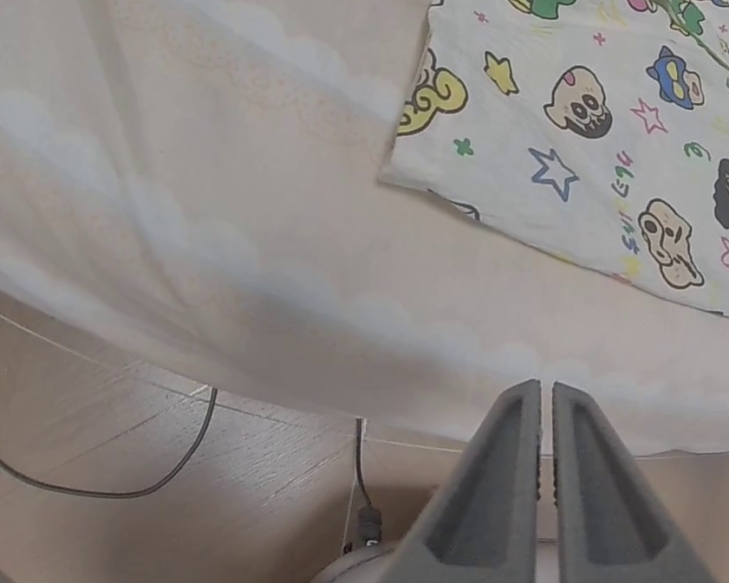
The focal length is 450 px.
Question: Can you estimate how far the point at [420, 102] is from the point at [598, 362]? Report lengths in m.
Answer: roughly 0.134 m

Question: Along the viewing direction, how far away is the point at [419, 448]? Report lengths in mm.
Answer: roughly 766 mm

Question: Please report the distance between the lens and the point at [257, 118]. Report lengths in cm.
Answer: roughly 15.6 cm

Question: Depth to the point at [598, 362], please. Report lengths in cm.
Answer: roughly 18.3 cm

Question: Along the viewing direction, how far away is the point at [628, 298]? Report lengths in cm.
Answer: roughly 18.2 cm

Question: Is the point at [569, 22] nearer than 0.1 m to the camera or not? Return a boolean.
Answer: false

